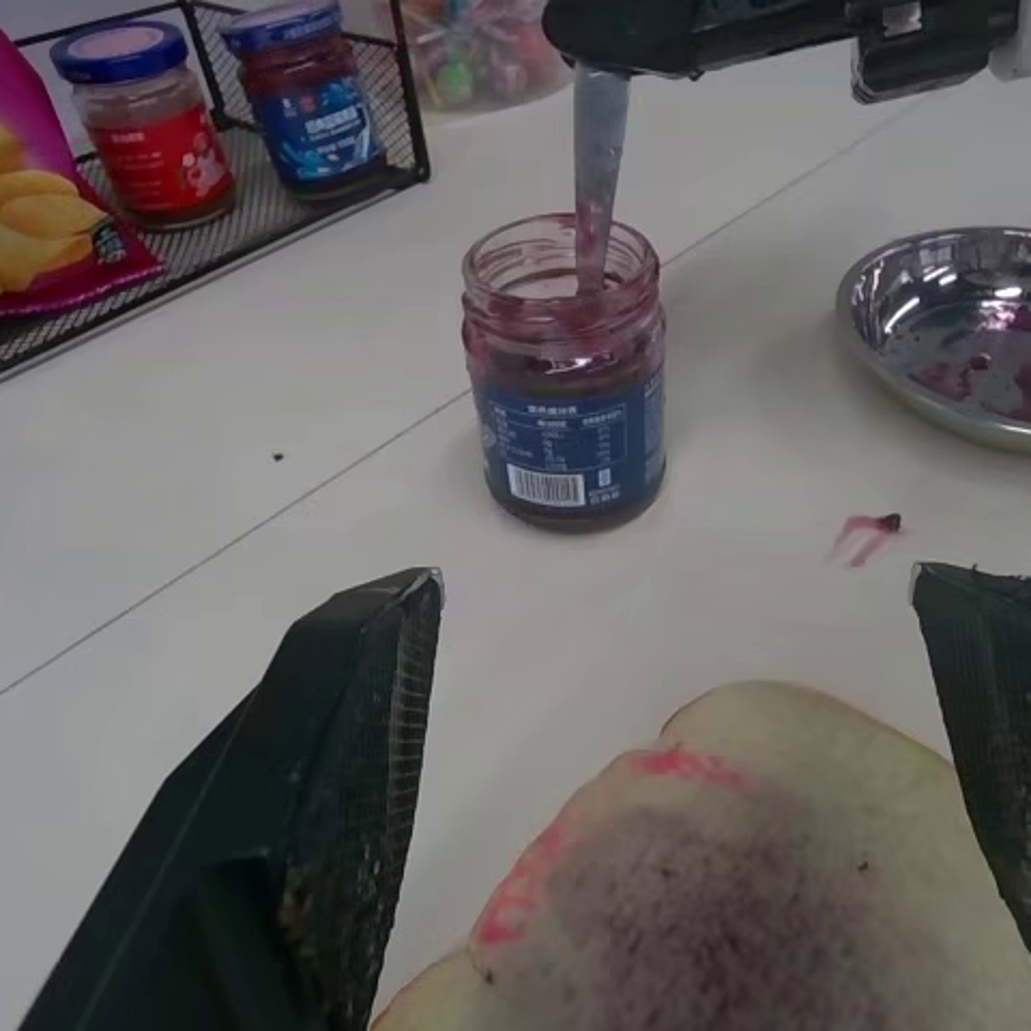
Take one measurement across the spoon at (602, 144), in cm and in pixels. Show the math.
Physical size ≈ 5.1 cm
Opposite edges: (602, 71), (602, 276)
Size in the image = 276 − 71 = 205 px
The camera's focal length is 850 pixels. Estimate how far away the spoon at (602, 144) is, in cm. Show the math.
Depth = focal length × physical size ÷ size in the image = 850 × 5.1 ÷ 205 = 21.1 cm
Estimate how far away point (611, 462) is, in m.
0.24
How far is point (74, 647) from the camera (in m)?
0.24
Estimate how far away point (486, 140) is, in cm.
51.2
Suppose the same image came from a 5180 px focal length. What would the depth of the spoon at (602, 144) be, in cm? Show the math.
Depth = focal length × physical size ÷ size in the image = 5180 × 5.1 ÷ 205 = 128.9 cm
